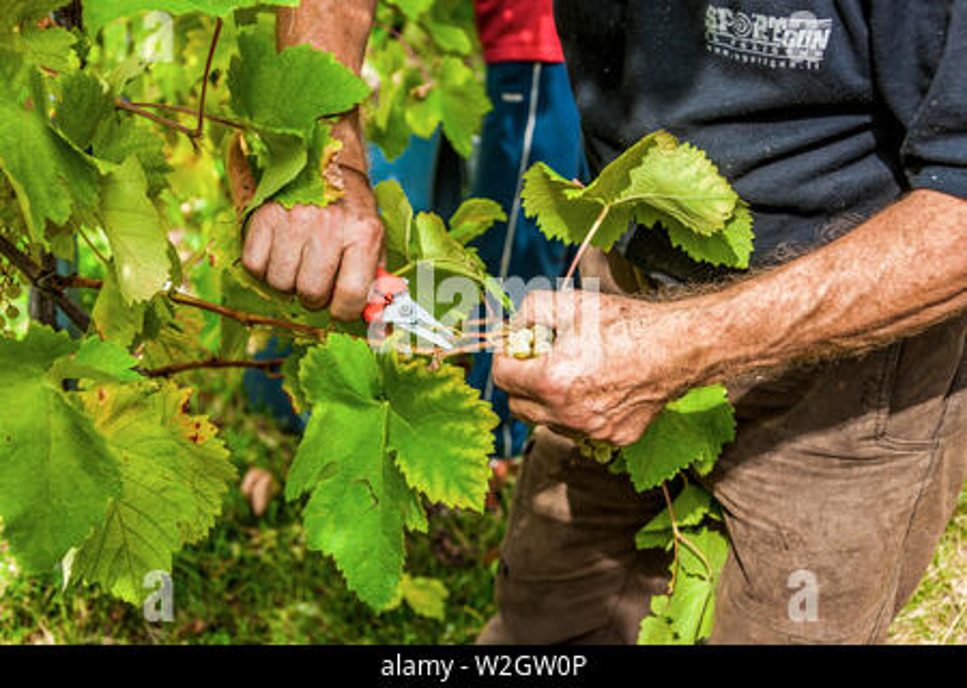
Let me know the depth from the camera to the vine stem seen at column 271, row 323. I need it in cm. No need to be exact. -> 93 cm.
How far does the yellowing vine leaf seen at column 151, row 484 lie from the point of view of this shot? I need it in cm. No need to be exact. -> 83 cm.
